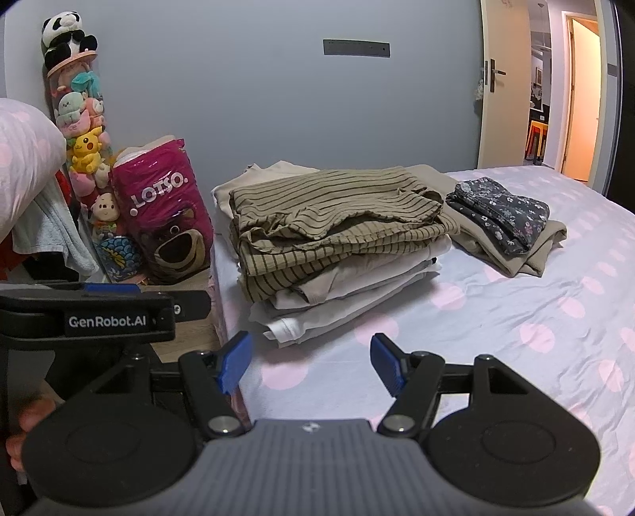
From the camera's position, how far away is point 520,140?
2081mm

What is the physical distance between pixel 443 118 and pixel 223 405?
7.473 feet

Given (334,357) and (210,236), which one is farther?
(210,236)

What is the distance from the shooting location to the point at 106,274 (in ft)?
4.55

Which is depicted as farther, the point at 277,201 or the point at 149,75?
the point at 149,75

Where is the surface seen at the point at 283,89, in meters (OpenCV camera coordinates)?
(-0.177, -0.962, 1.397)

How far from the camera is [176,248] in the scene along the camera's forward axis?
131.8 centimetres

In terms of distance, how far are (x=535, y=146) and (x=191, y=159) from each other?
408.5 centimetres

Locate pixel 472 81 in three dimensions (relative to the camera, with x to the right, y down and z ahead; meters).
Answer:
(1.175, -1.400, 1.688)

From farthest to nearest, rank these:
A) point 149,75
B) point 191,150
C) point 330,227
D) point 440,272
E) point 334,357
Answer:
point 191,150 → point 149,75 → point 440,272 → point 334,357 → point 330,227

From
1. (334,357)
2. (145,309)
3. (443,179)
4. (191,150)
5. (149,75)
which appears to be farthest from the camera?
(191,150)

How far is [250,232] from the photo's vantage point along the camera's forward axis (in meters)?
0.35

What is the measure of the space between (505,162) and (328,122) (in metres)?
1.67

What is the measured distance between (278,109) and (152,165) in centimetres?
73.8

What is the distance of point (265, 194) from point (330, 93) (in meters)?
1.39

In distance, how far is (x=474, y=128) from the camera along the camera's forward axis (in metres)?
1.94

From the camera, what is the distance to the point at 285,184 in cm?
45.8

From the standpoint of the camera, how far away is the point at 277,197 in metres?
0.44

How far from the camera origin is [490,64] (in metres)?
1.51

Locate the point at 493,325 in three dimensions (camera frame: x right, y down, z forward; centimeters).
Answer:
(30.5, 9.9, 44.1)

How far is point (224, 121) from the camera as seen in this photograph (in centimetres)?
137.6

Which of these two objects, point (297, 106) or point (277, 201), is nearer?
point (277, 201)

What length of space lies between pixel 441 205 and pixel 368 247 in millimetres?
169
